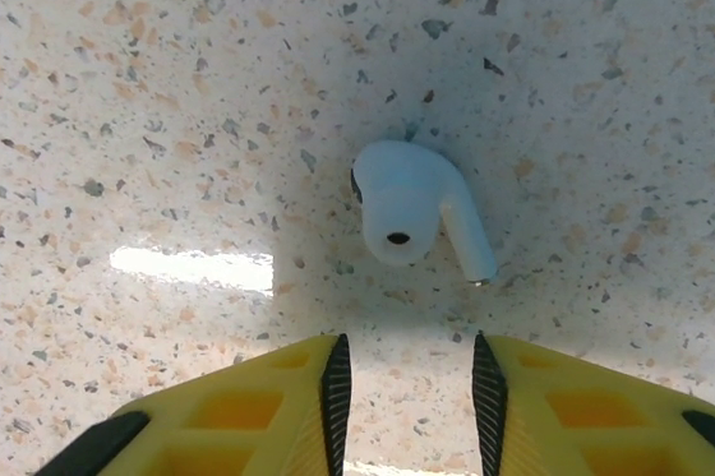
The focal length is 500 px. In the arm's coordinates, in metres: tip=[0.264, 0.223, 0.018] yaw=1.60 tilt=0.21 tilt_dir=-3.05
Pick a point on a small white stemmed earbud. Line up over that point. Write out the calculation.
Small white stemmed earbud: at (409, 202)
Spot straight below the gripper: (411, 334)
Offset right in the image ≈ 0.000 m
Offset up in the image ≈ 0.032 m
Image right, in the arm's axes = (cos(yaw), sin(yaw)) = (cos(1.60), sin(1.60)) = (-0.029, 1.000)
Image up, in the arm's axes = (-sin(yaw), cos(yaw)) = (-1.000, -0.029)
Move = offset right × image right + offset up × image up = 0.000 × (-0.029, 1.000) + 0.032 × (-1.000, -0.029) = (-0.032, -0.001) m
Target = tip + move = (0.264, 0.223) + (-0.032, -0.001) = (0.232, 0.222) m
Length of the move = √((-0.032)² + (-0.001)²) = 0.032 m
Lined up already (within 0.02 m)? 0.032 ≥ 0.02, so no
